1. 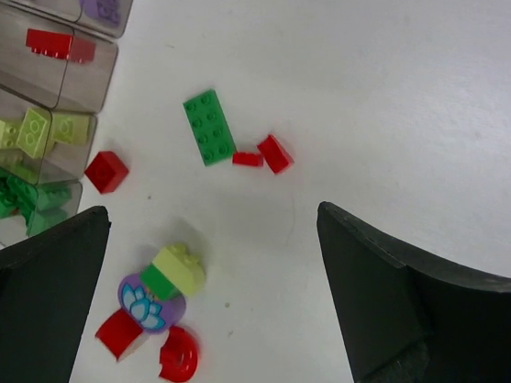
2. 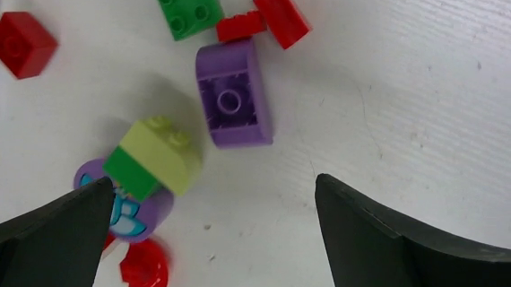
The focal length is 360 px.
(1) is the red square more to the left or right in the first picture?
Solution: left
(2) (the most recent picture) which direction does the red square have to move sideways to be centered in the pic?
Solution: right
